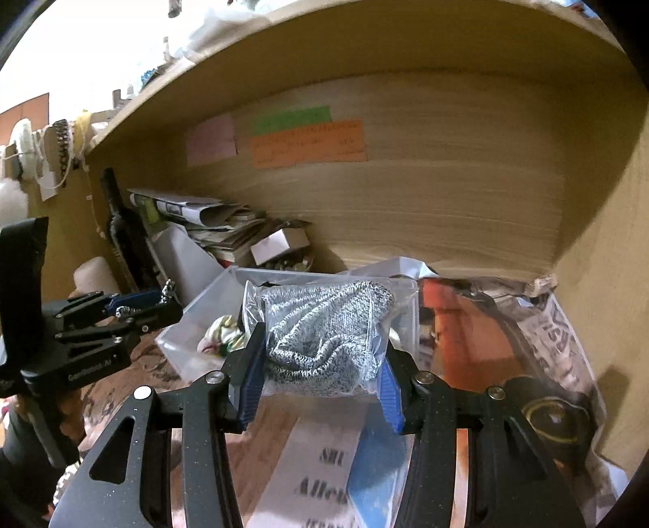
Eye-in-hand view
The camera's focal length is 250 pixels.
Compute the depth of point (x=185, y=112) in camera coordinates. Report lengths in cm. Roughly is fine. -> 30 cm.
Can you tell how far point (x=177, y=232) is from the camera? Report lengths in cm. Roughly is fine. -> 37 cm.
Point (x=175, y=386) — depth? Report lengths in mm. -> 254 mm.
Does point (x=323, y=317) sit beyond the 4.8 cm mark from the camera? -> Yes.
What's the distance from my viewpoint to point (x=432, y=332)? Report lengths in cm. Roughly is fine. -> 29 cm.
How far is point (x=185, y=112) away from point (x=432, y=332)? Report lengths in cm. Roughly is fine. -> 49 cm.
